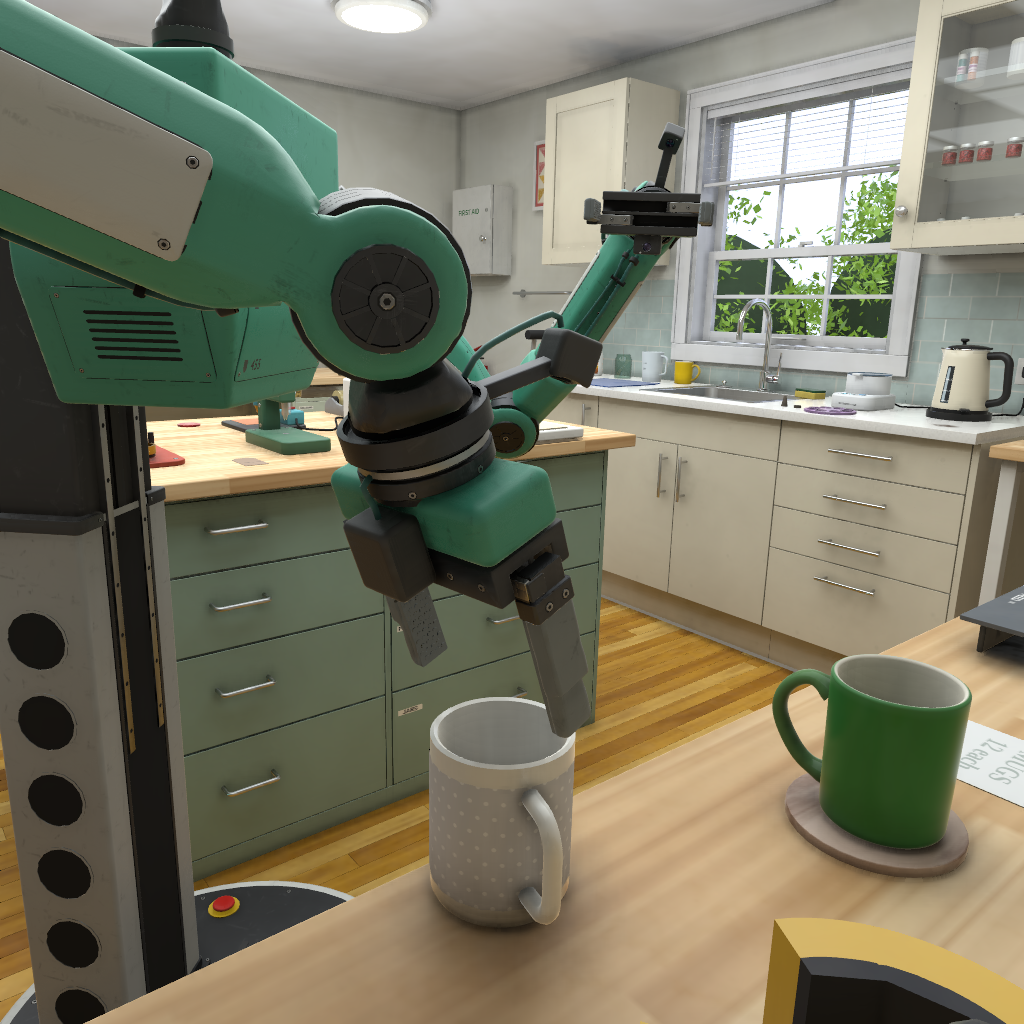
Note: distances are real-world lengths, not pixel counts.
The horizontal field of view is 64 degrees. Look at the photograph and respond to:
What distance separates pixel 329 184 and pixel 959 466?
6.571 feet

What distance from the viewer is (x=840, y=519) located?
2.610 m

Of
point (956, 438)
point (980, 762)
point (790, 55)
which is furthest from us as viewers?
point (790, 55)

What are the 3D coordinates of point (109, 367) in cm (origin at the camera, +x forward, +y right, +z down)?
(76.6, -37.4, -13.4)

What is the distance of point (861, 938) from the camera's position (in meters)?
0.280

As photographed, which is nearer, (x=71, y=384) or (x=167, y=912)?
(x=71, y=384)

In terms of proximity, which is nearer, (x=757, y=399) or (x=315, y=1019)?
(x=315, y=1019)

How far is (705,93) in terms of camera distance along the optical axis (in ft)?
11.273

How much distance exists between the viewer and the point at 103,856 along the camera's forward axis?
3.107 ft

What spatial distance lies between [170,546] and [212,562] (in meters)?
0.090

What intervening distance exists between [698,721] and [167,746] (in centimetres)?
180.3

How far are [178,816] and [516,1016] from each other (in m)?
0.859

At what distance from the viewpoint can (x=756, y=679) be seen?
2.814 metres

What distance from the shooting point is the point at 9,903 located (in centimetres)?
168.8

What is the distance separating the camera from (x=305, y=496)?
1744 millimetres

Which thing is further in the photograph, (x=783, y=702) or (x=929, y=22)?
(x=929, y=22)

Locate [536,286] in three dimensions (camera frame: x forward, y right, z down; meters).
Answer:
(4.434, 0.132, -1.213)

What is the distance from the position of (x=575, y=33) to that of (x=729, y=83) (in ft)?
2.181

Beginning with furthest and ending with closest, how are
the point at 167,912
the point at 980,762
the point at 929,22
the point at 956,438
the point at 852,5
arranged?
the point at 852,5
the point at 929,22
the point at 956,438
the point at 167,912
the point at 980,762

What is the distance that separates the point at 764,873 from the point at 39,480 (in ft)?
2.575

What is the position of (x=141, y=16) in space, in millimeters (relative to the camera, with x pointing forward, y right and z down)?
(3310, -1488, -1990)

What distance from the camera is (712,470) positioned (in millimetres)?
2964

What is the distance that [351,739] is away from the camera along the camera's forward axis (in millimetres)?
1942
